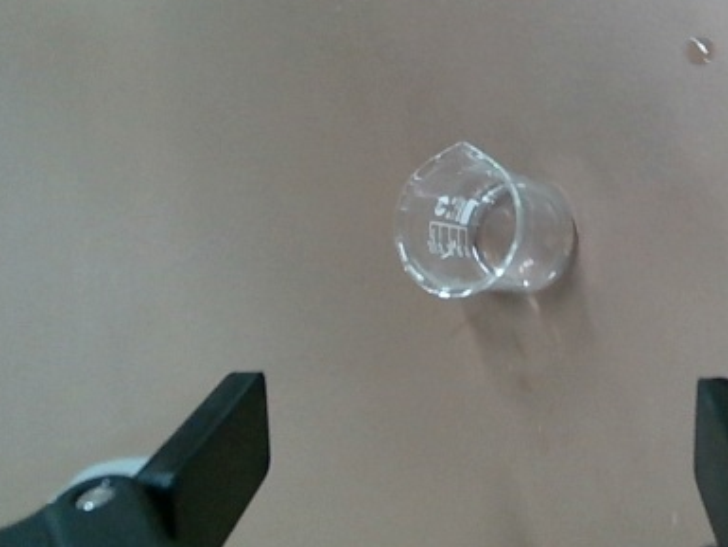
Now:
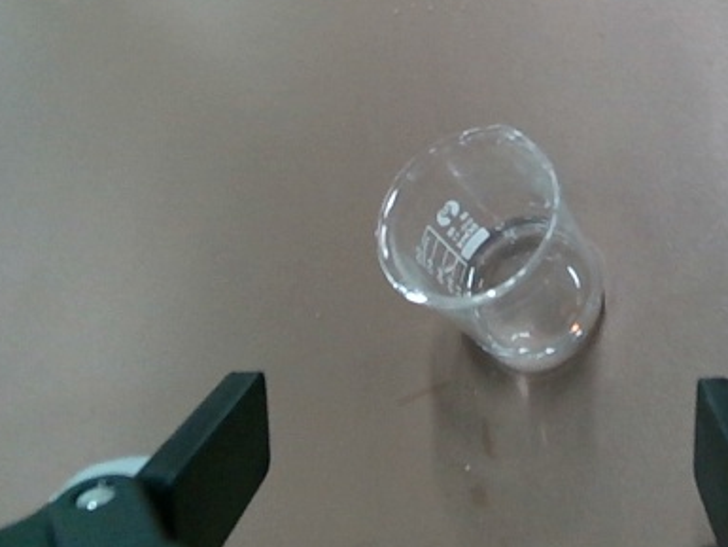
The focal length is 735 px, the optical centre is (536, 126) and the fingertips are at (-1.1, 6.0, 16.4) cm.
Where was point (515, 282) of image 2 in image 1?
[512, 256]
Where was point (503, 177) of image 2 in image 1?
[477, 176]
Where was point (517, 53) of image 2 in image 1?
[453, 30]
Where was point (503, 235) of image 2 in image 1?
[487, 197]
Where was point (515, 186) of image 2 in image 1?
[487, 177]
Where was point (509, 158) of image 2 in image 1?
[478, 170]
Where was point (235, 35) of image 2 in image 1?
[202, 58]
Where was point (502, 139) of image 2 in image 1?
[466, 158]
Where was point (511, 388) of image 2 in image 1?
[525, 306]
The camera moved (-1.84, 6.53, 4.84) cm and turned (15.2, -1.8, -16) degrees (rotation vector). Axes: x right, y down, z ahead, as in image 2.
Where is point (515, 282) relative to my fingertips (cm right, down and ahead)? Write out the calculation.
In image 1: (512, 256)
Lens distortion: small
Corrected for the turn = (512, 256) rotated by (-15.2, 1.8, 16) degrees = (467, 459)
Parallax in y = 459 - 282 = 177 px
Pixels from centre = 459 - 126 = 333 px
Depth = (focal length · move down - pixels from centre · move ahead) / parallax = (735 · 6.53 - 333 · 4.84) / 177 = (4799.55 - 1611.72) / 177 = 3187.83 / 177 = 18.0 cm
Right of the camera = (x - centre x) · depth / focal length = (515 - 536) · 18.0 / 735 = -0.5 cm
Down from the camera = (y - centre y) · depth / focal length = (282 - 126) · 18.0 / 735 = 3.8 cm
From the fingertips = (right, down, depth) - fingertips = (-0.5, 3.8, 18.0) - (-1.1, 6.0, 16.4) = (0.6, -2.2, 1.6) cm
Between the fingers? no
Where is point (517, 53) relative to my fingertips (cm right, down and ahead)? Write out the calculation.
In image 1: (453, 30)
Lens distortion: small
Corrected for the turn = (453, 30) rotated by (-15.2, 1.8, 16) degrees = (479, 208)
Parallax in y = 208 - 53 = 155 px
Pixels from centre = 208 - 126 = 82 px
Depth = (focal length · move down - pixels from centre · move ahead) / parallax = (735 · 6.53 - 82 · 4.84) / 155 = (4799.55 - 396.88) / 155 = 4402.67 / 155 = 28.4 cm
Right of the camera = (x - centre x) · depth / focal length = (517 - 536) · 28.4 / 735 = -0.7 cm
Down from the camera = (y - centre y) · depth / focal length = (53 - 126) · 28.4 / 735 = -2.8 cm
From the fingertips = (right, down, depth) - fingertips = (-0.7, -2.8, 28.4) - (-1.1, 6.0, 16.4) = (0.4, -8.8, 12.0) cm
Between the fingers? no
